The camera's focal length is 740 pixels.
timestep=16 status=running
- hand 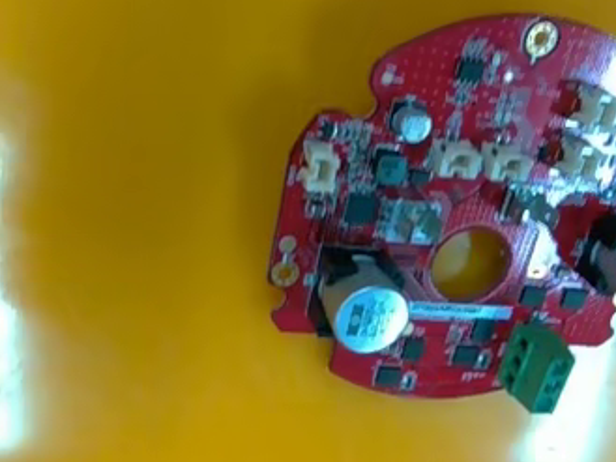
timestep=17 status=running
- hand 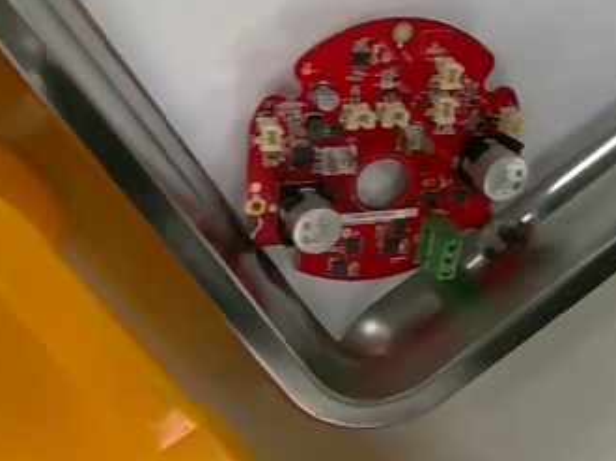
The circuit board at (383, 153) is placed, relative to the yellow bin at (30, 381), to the right in this shot.
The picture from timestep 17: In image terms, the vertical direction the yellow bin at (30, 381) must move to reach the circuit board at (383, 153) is up.
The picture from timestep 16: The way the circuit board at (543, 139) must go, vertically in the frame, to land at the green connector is down.
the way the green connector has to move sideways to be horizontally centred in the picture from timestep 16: left.
